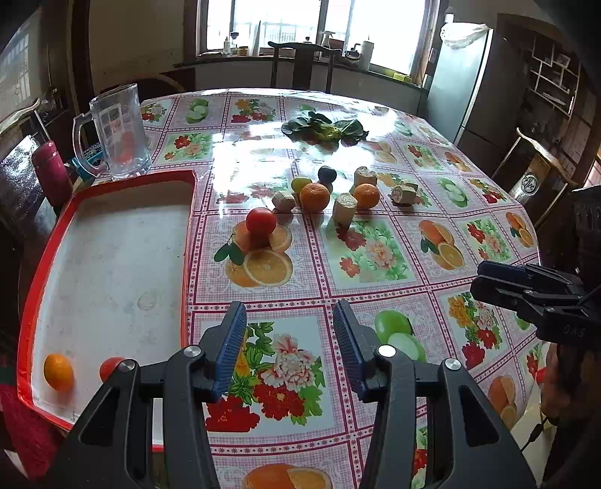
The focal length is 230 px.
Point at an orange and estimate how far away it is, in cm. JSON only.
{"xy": [366, 194], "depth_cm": 27.9}
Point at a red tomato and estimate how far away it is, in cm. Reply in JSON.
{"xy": [261, 223], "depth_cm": 23.2}
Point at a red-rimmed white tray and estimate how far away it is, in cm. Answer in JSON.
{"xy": [107, 292], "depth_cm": 17.9}
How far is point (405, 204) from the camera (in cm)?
32.2
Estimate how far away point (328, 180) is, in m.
0.32
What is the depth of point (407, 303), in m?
0.21
